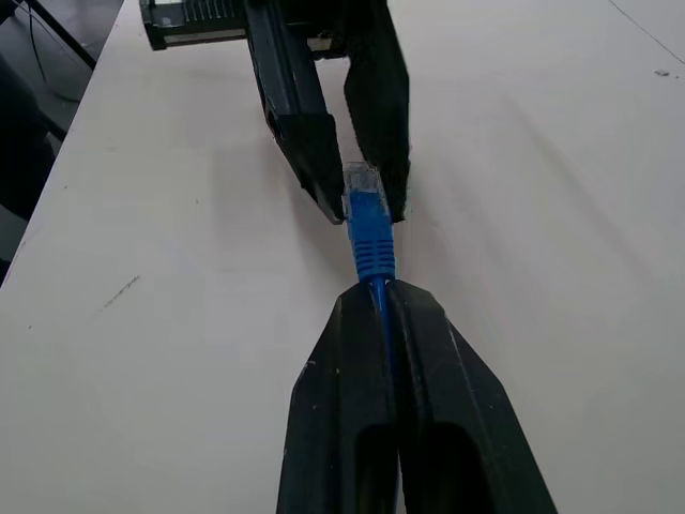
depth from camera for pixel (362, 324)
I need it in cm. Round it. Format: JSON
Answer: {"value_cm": 7}
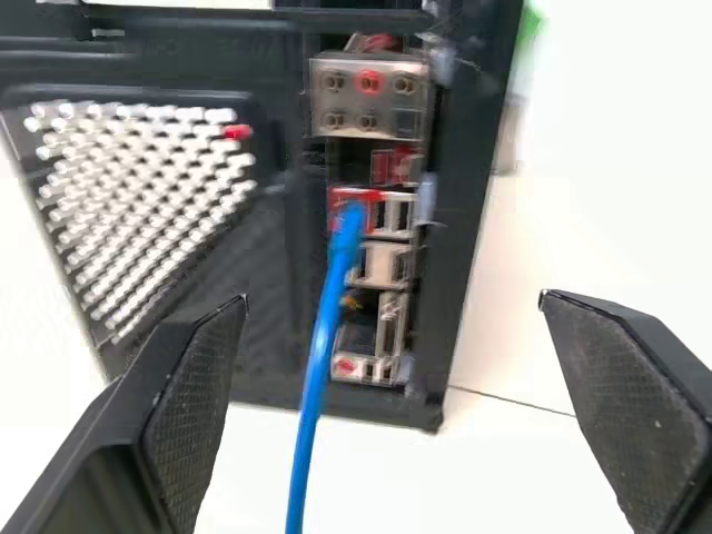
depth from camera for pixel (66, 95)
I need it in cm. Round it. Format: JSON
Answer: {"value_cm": 15}
